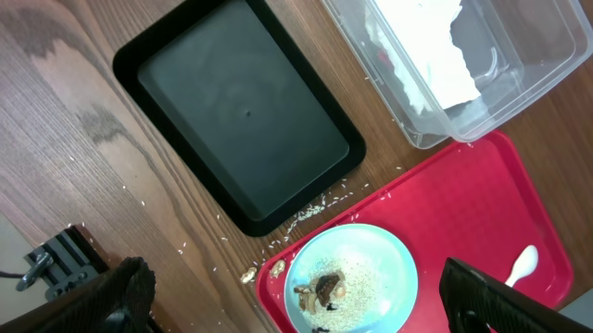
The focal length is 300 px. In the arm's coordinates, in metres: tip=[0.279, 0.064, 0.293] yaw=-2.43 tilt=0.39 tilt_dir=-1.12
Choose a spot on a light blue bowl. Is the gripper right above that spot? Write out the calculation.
Light blue bowl: at (369, 240)
Where the gripper would land: (271, 173)
Gap right in the image: about 0.137 m
Gap up in the image: about -0.094 m
Image right, in the arm's axes = (cos(yaw), sin(yaw)) = (cos(-2.43), sin(-2.43)) = (-0.757, -0.653)
Image up, in the arm's axes = (-sin(yaw), cos(yaw)) = (0.653, -0.757)
Move = gap right * image right + gap up * image up = 0.137 * (-0.757, -0.653) + (-0.094) * (0.653, -0.757) = (-0.165, -0.018) m
New position = tip + move = (0.279, 0.064) + (-0.165, -0.018) = (0.114, 0.046) m
Distance to move = sqrt((-0.165)^2 + (-0.018)^2) = 0.166 m
Lined up (within 0.02 m)? 0.166 >= 0.02, so no
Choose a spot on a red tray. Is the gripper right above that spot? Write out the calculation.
Red tray: at (460, 208)
Where the gripper would land: (271, 173)
Gap right in the image: about 0.272 m
Gap up in the image: about -0.049 m
Image right, in the arm's axes = (cos(yaw), sin(yaw)) = (cos(-2.43), sin(-2.43)) = (-0.757, -0.653)
Image up, in the arm's axes = (-sin(yaw), cos(yaw)) = (0.653, -0.757)
Move = gap right * image right + gap up * image up = 0.272 * (-0.757, -0.653) + (-0.049) * (0.653, -0.757) = (-0.238, -0.141) m
New position = tip + move = (0.279, 0.064) + (-0.238, -0.141) = (0.041, -0.077) m
Distance to move = sqrt((-0.238)^2 + (-0.141)^2) = 0.277 m
Lined up (within 0.02 m)? 0.277 >= 0.02, so no
